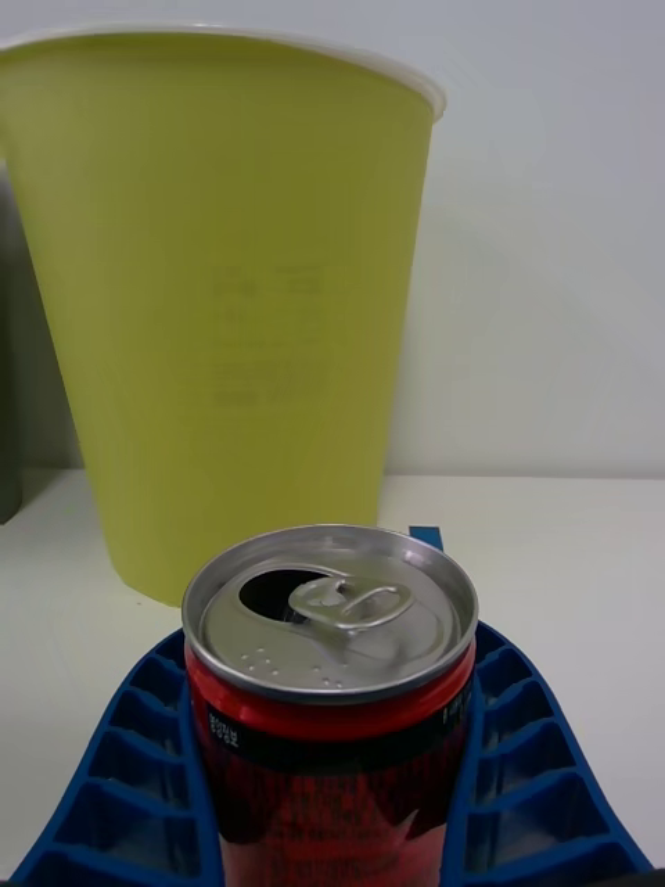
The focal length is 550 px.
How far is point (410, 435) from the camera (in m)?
0.423
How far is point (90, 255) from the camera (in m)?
0.207
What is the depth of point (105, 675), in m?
0.225
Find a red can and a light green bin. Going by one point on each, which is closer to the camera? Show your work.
Red can: pixel (333, 700), depth ≈ 8.4 cm
Light green bin: pixel (222, 306), depth ≈ 21.1 cm
Comparison: 8.4 < 21.1
Closer: red can
